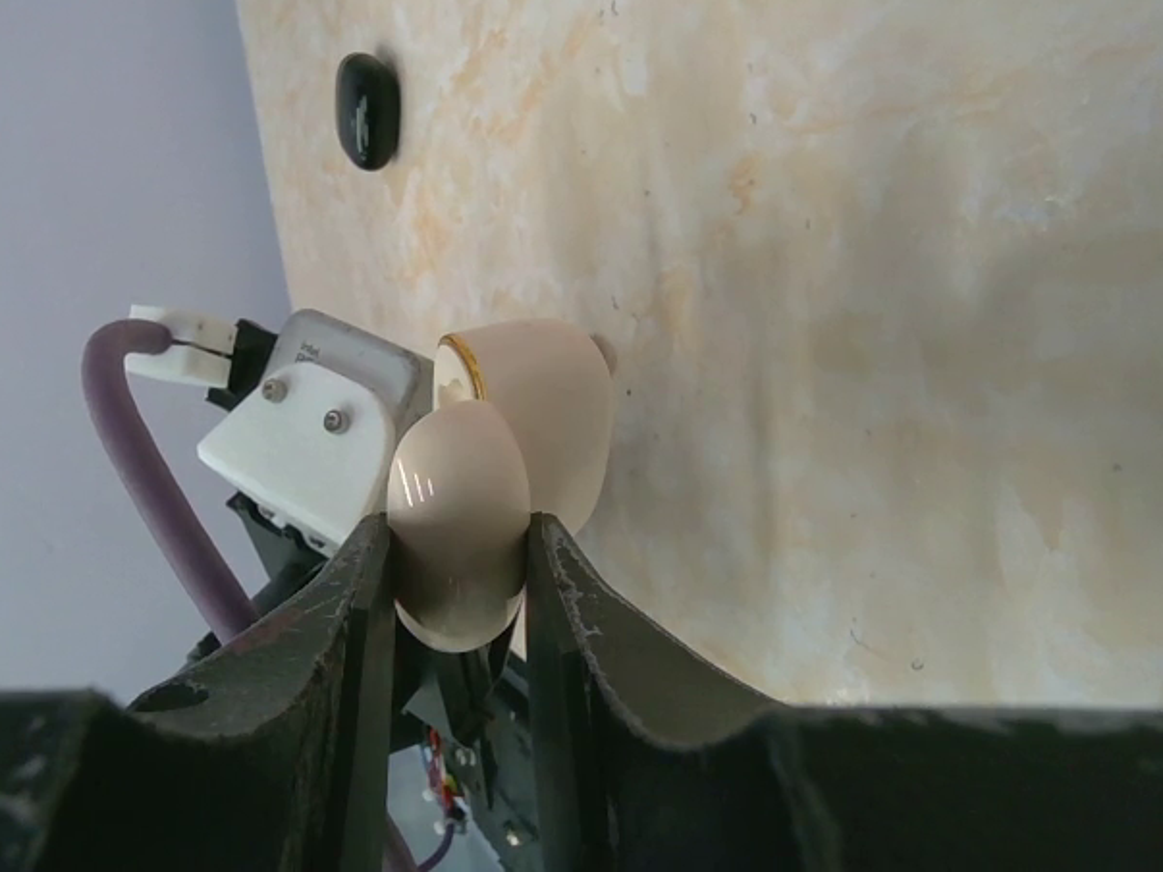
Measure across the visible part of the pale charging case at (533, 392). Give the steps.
Real size ≈ 3.6 cm
Opposite edges: (475, 329), (604, 470)
Size in the image = √((604 − 475)² + (470 − 329)²) = 191 px
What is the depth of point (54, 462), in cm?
73.6
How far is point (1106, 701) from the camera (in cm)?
15.4
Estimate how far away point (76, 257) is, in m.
0.722
